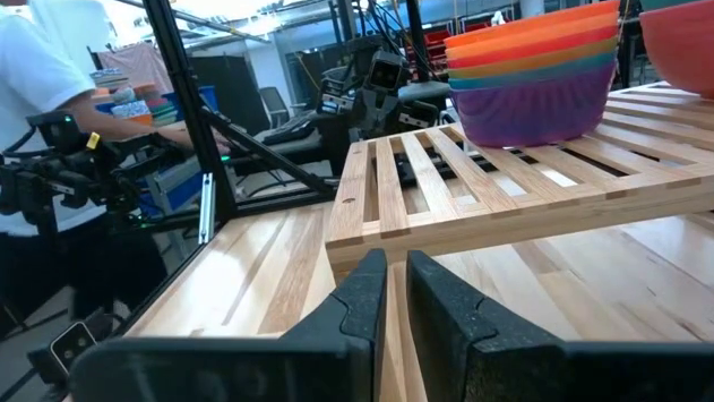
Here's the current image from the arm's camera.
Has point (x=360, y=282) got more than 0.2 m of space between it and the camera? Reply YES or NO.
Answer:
NO
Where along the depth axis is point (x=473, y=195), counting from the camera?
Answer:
0.210 m
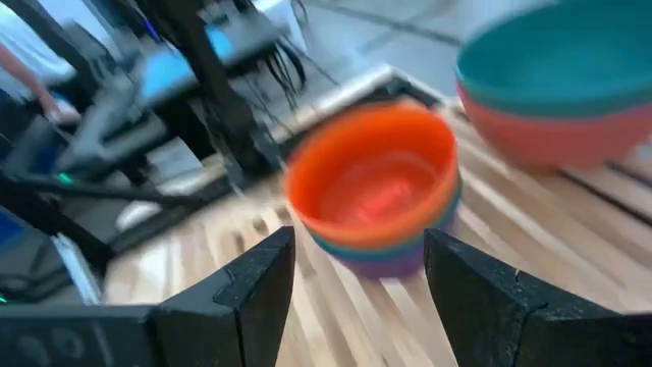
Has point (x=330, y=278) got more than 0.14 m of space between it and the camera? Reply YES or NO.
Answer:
YES
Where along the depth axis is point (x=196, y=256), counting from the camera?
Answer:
0.620 m
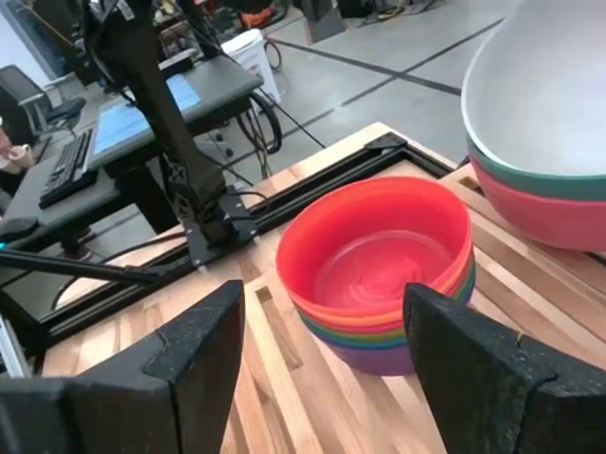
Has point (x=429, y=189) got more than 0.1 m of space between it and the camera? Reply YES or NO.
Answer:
YES
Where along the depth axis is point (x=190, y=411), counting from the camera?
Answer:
0.065 m
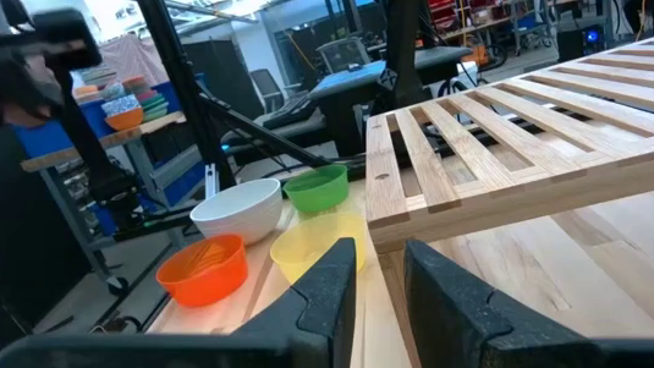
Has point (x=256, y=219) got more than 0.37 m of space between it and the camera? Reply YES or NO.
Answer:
YES
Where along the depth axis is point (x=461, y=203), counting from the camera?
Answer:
0.179 m
